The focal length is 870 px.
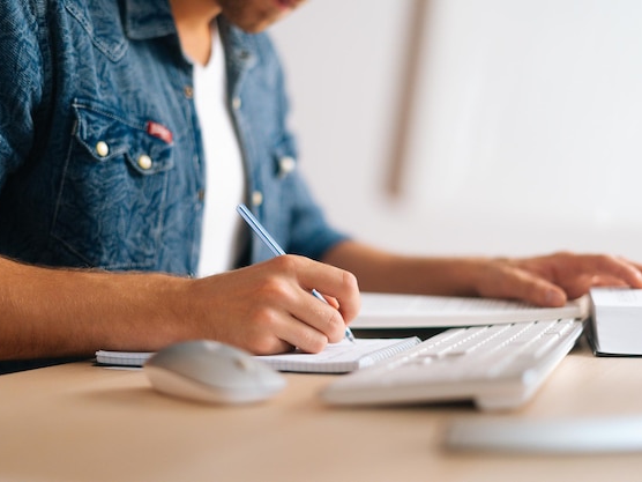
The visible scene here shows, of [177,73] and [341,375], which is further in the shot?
[177,73]

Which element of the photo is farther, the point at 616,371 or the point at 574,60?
the point at 574,60

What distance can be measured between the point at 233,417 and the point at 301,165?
1743 mm

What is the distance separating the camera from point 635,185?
2.13 meters

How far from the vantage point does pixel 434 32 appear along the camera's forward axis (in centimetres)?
220

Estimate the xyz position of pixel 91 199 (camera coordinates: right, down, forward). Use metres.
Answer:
(-0.28, -0.05, 1.06)

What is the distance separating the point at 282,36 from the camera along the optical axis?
2221 millimetres

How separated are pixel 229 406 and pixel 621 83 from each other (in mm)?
1800

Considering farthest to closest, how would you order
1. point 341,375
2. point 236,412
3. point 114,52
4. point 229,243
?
point 229,243 → point 114,52 → point 341,375 → point 236,412

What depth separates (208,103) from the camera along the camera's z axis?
52.9 inches

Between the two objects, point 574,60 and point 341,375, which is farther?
point 574,60

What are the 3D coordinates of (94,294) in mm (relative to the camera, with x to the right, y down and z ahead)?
(-208, 49, 800)

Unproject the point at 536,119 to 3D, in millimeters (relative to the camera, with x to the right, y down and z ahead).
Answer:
(533, -300, 2155)

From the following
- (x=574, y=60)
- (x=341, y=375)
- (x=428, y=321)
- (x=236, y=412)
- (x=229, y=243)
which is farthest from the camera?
(x=574, y=60)

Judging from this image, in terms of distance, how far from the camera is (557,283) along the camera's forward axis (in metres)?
1.15

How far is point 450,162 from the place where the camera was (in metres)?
2.22

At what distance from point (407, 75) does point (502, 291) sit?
1.18 meters

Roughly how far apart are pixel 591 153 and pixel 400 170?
0.47 meters

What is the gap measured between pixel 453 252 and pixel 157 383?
65.9 inches

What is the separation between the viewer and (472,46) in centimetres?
218

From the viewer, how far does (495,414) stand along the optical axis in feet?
1.73

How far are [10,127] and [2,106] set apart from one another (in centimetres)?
3

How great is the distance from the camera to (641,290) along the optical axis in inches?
40.8
